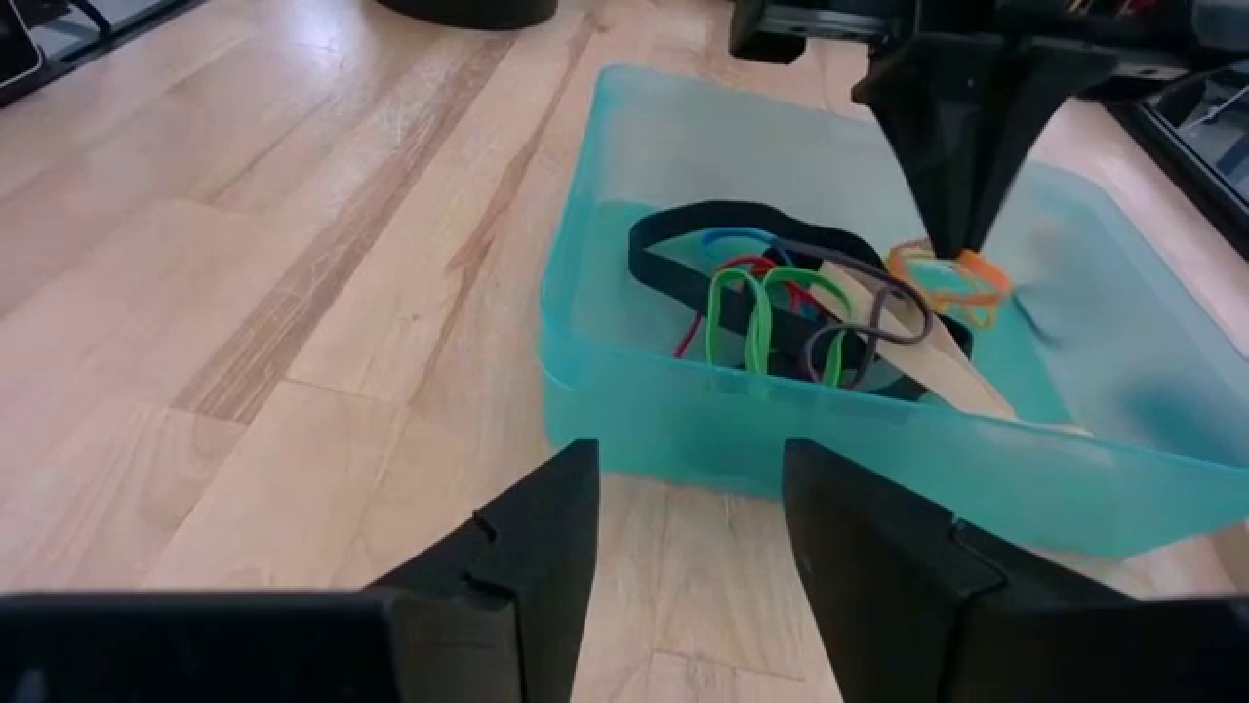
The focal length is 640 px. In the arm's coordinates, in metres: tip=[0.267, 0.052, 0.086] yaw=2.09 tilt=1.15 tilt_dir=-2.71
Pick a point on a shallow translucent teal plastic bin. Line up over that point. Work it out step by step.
Shallow translucent teal plastic bin: pixel (1121, 364)
Spot straight below the gripper: (606, 666)
Error right in the picture ≈ 0.219 m
Error up in the picture ≈ 0.126 m
Picture right, in the arm's axes = (cos(yaw), sin(yaw)) = (cos(2.09), sin(2.09)) = (-0.496, 0.868)
Picture up, in the arm's axes = (-sin(yaw), cos(yaw)) = (-0.868, -0.496)
Move = error right × picture right + error up × picture up = 0.219 × (-0.496, 0.868) + 0.126 × (-0.868, -0.496) = (-0.218, 0.128) m
Target = tip + move = (0.267, 0.052) + (-0.218, 0.128) = (0.049, 0.180) m
Length of the move = √((-0.218)² + 0.128²) = 0.253 m
Lined up to begin with (within 0.02 m)? 0.253 ≥ 0.02, so no
